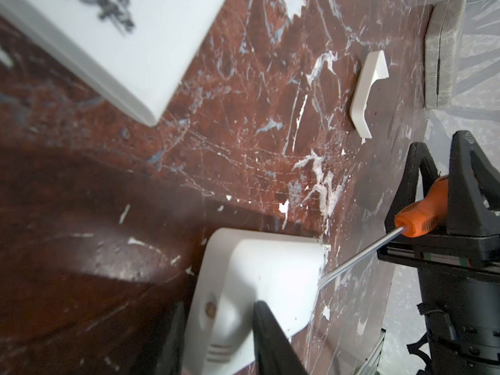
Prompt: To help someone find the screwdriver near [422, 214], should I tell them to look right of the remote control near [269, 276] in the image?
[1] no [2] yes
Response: 2

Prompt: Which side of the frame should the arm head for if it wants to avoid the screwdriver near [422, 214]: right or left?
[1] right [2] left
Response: 2

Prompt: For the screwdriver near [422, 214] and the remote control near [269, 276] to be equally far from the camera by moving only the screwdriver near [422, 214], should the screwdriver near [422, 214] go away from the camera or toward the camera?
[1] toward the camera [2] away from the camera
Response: 1

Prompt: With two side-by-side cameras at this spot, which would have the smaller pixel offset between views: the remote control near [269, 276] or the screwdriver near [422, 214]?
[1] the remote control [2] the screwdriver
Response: 2

